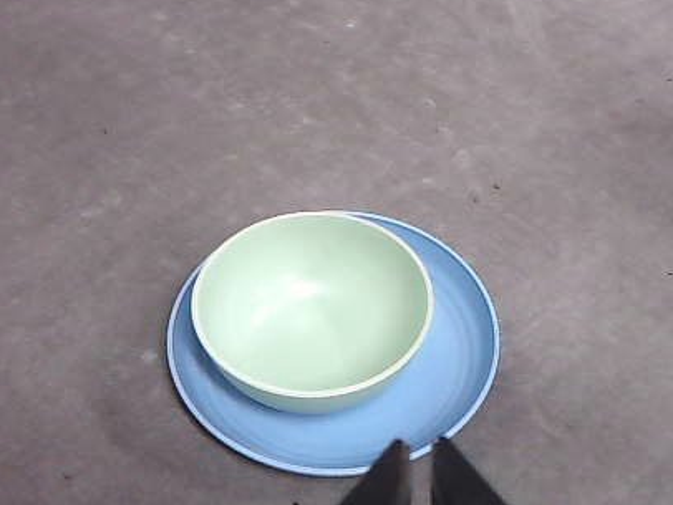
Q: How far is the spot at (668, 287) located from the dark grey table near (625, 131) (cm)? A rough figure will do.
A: 18 cm
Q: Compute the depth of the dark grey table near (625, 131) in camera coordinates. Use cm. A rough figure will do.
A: 64 cm
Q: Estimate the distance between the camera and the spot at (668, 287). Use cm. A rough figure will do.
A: 52 cm
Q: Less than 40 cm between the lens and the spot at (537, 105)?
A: No
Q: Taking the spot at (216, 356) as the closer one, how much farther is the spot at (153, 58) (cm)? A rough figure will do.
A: 27 cm
